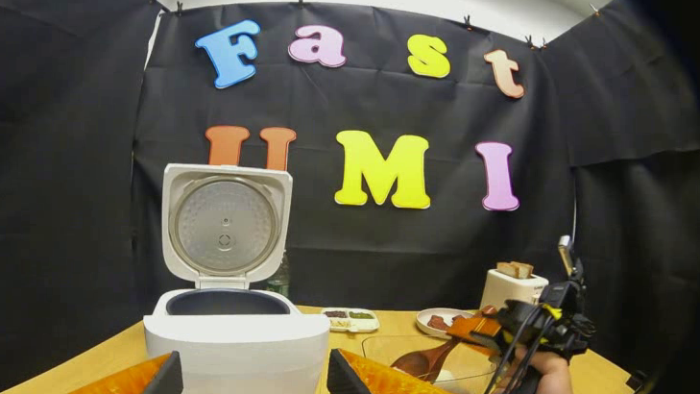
> What distance separates the point at column 427, row 40 from the point at column 504, row 167?
A) 18.5 centimetres
B) 72.0 centimetres
C) 9.4 centimetres
D) 36.5 centimetres
B
> Who is nearer to the camera, the point at column 504, row 167 or the point at column 134, row 312?
A) the point at column 504, row 167
B) the point at column 134, row 312
B
> How far from the camera would you say the point at column 419, row 192 is?
A) 56.1 centimetres
B) 112.8 centimetres
B
> the depth at the point at column 422, row 116?
A) 516.0 centimetres
B) 118.8 centimetres
C) 247.6 centimetres
D) 1075.7 centimetres
B
> Tell me the distance from the viewpoint to the point at column 523, row 286.
A) 42.2 centimetres
B) 73.4 centimetres
C) 24.3 centimetres
B
> So how far away from us is the point at column 403, row 155 in this picture?
A) 68.0 centimetres
B) 114.9 centimetres
C) 23.8 centimetres
D) 40.2 centimetres
B
